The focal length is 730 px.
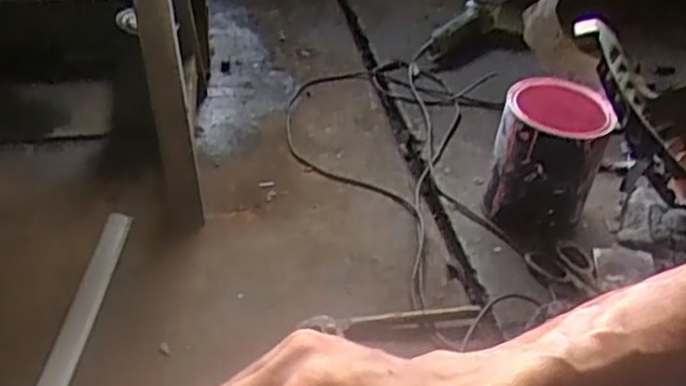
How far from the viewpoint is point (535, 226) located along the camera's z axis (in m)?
1.10

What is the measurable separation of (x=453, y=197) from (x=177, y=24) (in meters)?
0.53

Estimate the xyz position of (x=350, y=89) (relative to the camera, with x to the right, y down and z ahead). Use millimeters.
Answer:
(14, -203, 1444)

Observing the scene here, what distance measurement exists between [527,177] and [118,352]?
605 mm

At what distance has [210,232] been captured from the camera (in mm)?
1086

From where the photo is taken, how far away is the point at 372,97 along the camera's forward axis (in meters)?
1.42

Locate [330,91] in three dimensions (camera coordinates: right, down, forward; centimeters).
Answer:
(-2.5, -19.8, 143.7)

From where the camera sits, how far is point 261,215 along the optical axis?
3.686ft

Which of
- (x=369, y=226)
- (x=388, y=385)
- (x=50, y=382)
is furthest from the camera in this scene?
(x=369, y=226)

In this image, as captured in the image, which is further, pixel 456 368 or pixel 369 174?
pixel 369 174

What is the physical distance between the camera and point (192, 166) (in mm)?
1088

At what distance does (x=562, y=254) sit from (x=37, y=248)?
29.97 inches

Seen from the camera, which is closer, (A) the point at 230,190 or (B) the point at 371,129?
(A) the point at 230,190

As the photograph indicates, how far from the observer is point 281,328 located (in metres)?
0.98

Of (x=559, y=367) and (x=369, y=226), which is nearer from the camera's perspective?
(x=559, y=367)

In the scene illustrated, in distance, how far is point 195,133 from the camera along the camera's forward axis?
1287 millimetres

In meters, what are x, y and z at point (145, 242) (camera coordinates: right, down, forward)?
(-0.285, 0.072, 1.061)

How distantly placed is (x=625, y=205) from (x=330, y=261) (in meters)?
0.47

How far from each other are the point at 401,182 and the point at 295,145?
0.20 meters

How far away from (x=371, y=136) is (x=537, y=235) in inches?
14.44

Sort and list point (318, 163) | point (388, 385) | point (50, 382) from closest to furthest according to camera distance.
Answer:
point (388, 385) < point (50, 382) < point (318, 163)

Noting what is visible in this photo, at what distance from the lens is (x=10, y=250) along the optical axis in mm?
1048

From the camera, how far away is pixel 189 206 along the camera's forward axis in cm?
109.4
